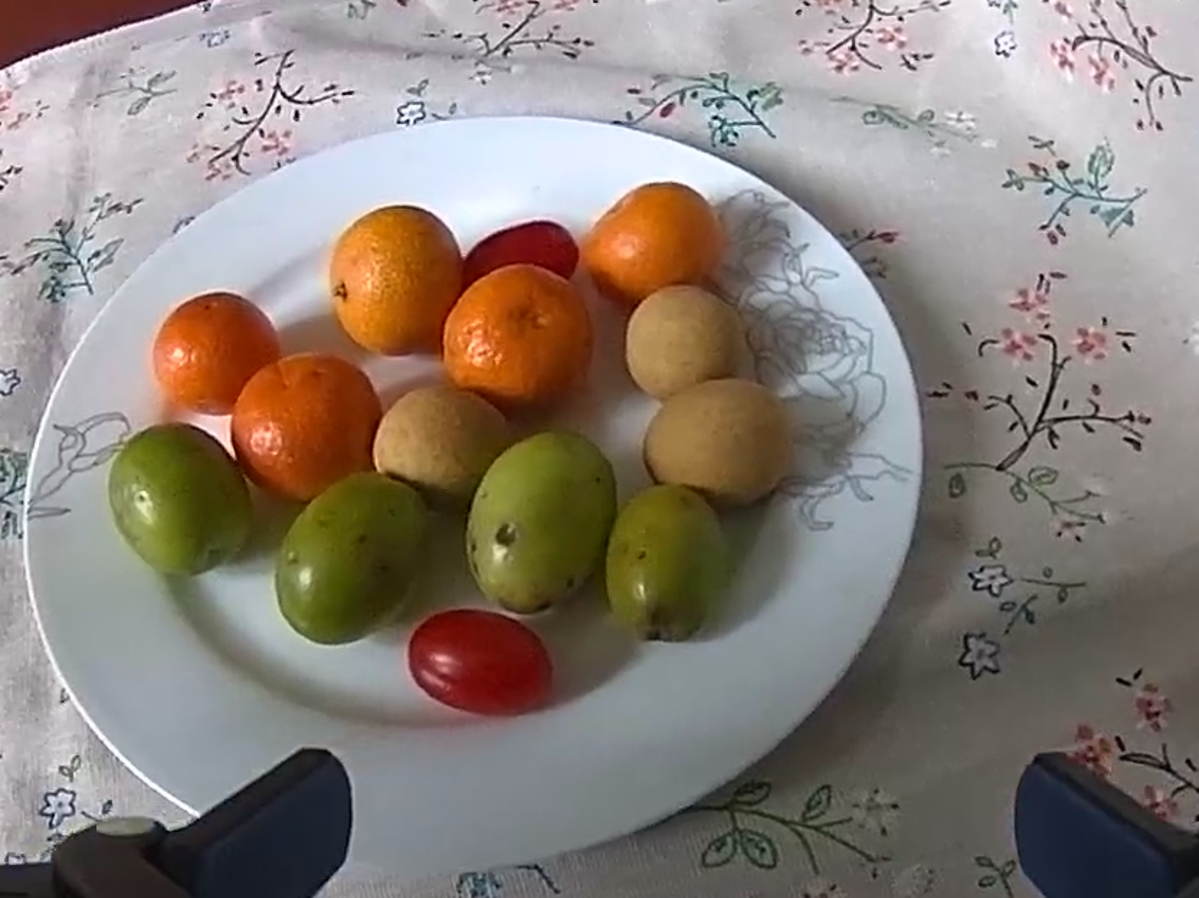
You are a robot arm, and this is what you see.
Operator: In a smallest-to-largest lineup, would putting the red cherry tomato near [467, 658] after the white plate near [187, 677] be a mistake?
Robot: yes
Operator: If a report wrongly lists one of the white plate near [187, 677] or the red cherry tomato near [467, 658] as the smaller, which one does it list?
Robot: the white plate
